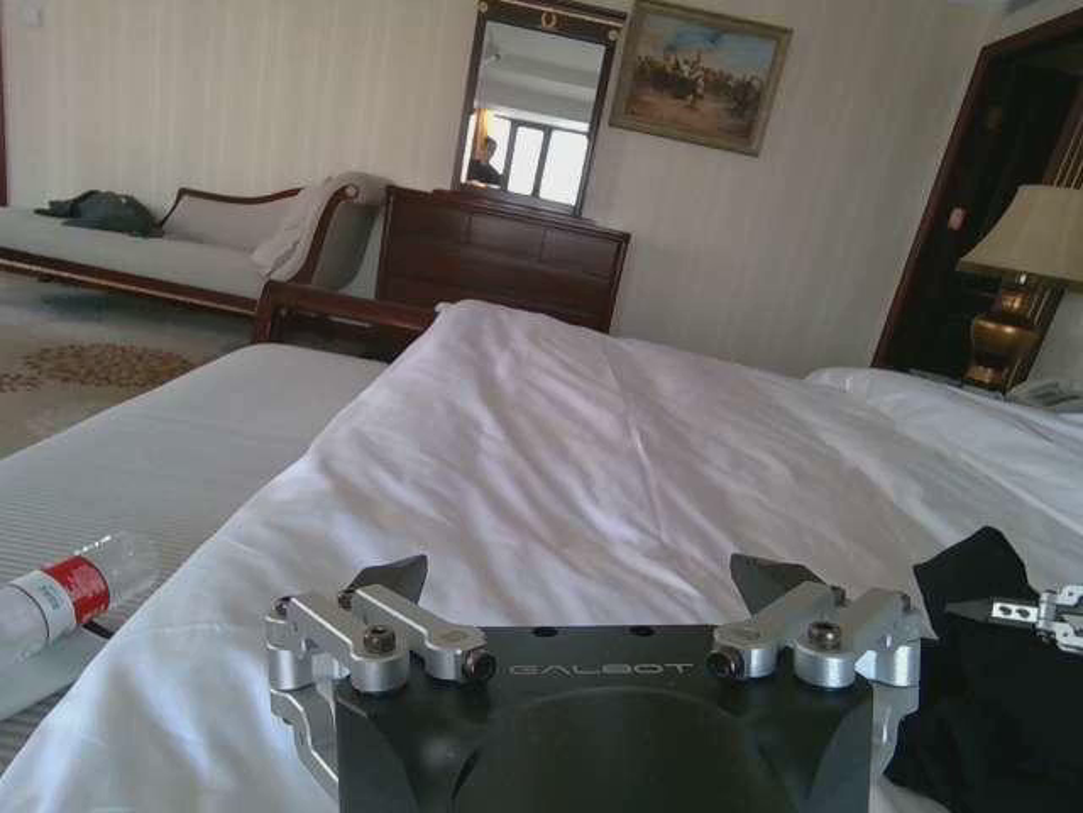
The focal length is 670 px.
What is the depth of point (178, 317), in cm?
339.8
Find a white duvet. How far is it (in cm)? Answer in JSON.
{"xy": [577, 475], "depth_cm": 76.8}
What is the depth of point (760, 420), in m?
1.19
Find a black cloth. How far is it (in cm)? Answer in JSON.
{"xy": [95, 210], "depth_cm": 324.3}
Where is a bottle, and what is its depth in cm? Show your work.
Position in the image: (54, 600)
Edges: (54, 565), (86, 621)
Size in the image = sqrt((86 - 54)^2 + (621 - 565)^2) = 64 px
Physical size ≈ 5.7 cm
Depth = focal length * physical size / size in the image = 670 * 5.7 / 64 = 59.7 cm
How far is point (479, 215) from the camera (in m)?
3.15
